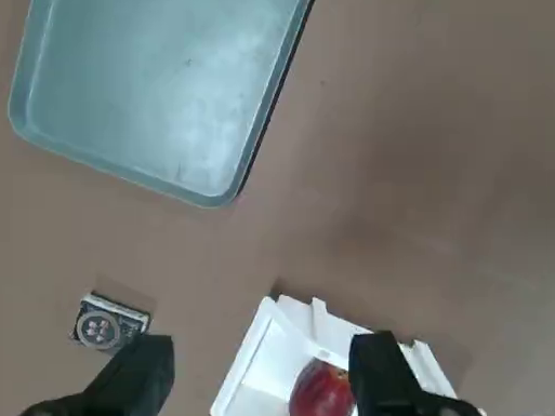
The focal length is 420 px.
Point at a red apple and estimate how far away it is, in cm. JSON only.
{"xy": [322, 402], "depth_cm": 44.7}
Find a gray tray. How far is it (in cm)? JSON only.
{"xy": [156, 48], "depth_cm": 42.2}
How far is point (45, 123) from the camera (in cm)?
43.9
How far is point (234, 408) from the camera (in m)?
0.461
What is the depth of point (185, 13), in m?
0.415
